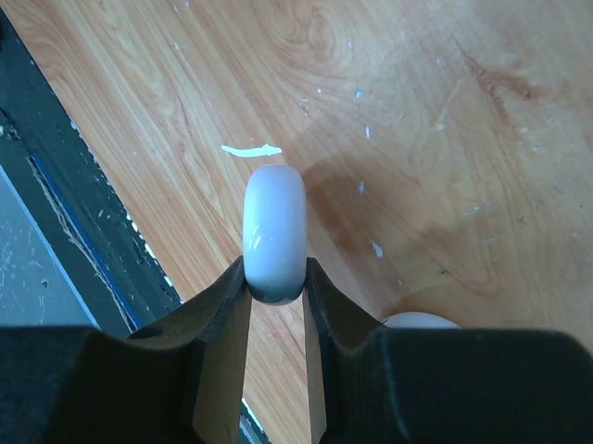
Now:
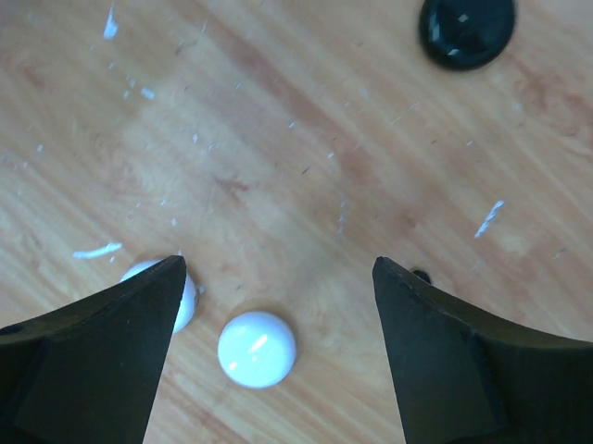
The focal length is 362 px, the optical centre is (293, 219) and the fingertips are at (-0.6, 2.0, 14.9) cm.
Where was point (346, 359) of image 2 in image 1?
out of view
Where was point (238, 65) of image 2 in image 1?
out of view
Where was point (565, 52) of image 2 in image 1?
out of view
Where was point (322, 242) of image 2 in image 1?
out of view
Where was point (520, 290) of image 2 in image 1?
out of view
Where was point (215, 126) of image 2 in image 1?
out of view
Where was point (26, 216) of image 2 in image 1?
[179, 82]
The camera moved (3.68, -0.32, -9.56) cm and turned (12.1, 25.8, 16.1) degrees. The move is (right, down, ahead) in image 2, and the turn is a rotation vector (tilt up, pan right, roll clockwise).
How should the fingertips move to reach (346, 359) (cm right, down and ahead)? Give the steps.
Same point in image 1: out of view, so can't triangulate
Estimated depth ≈ 24.1 cm
Right of the camera = (x - centre x) * depth / focal length = (346 - 293) * 24.1 / 362 = 3.5 cm
Down from the camera = (y - centre y) * depth / focal length = (359 - 219) * 24.1 / 362 = 9.3 cm
From the fingertips = (right, down, depth) - fingertips = (3.5, 9.3, 24.1) - (-0.6, 2.0, 14.9) = (4.1, 7.3, 9.2) cm
Is that point where the fingertips would close? no
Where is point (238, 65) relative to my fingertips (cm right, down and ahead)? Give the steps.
Same point in image 1: out of view, so can't triangulate
Estimated depth ≈ 20.9 cm
Right of the camera = (x - centre x) * depth / focal length = (238 - 293) * 20.9 / 362 = -3.2 cm
Down from the camera = (y - centre y) * depth / focal length = (65 - 219) * 20.9 / 362 = -8.9 cm
From the fingertips = (right, down, depth) - fingertips = (-3.2, -8.9, 20.9) - (-0.6, 2.0, 14.9) = (-2.6, -10.9, 6.0) cm
Is that point where the fingertips would close? no
